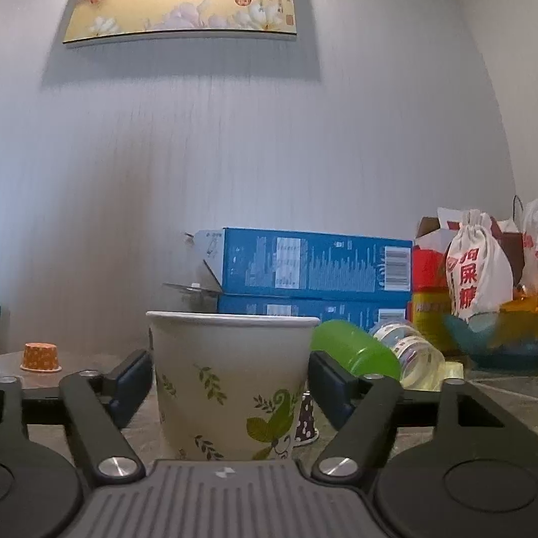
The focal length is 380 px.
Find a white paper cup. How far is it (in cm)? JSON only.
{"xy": [230, 373], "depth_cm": 11.0}
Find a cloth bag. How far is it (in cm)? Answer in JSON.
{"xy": [479, 269], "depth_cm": 44.7}
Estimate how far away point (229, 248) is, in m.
0.57
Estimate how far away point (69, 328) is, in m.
0.82
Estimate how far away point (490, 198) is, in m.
0.87
